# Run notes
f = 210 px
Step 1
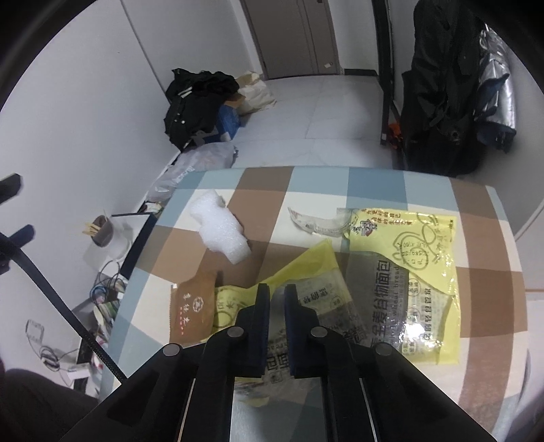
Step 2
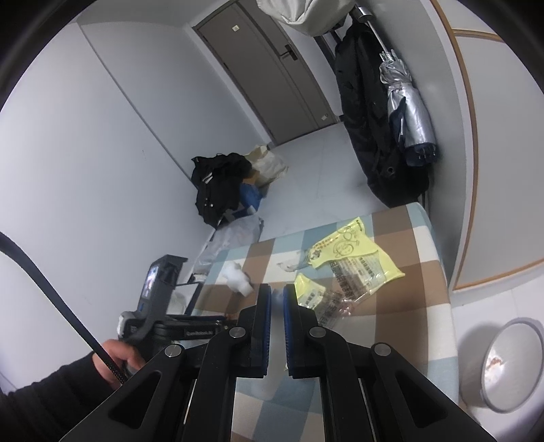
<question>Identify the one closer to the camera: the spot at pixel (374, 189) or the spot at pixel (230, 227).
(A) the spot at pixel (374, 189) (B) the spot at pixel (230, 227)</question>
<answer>(A) the spot at pixel (374, 189)</answer>
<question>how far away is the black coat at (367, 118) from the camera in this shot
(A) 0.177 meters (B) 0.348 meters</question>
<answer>(B) 0.348 meters</answer>
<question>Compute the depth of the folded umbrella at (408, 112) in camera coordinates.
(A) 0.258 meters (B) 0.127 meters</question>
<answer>(A) 0.258 meters</answer>
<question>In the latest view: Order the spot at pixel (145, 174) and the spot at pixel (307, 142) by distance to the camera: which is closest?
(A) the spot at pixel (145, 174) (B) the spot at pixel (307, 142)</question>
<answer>(A) the spot at pixel (145, 174)</answer>
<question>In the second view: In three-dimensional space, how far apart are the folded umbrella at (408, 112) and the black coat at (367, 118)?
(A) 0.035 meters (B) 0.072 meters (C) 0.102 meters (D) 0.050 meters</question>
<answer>(C) 0.102 meters</answer>
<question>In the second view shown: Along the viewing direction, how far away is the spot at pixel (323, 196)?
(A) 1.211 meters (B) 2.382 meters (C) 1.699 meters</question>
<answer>(A) 1.211 meters</answer>
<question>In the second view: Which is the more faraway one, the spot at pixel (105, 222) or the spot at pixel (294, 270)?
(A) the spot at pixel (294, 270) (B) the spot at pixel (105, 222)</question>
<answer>(B) the spot at pixel (105, 222)</answer>
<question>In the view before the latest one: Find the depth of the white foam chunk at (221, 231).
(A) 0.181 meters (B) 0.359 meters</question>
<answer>(A) 0.181 meters</answer>
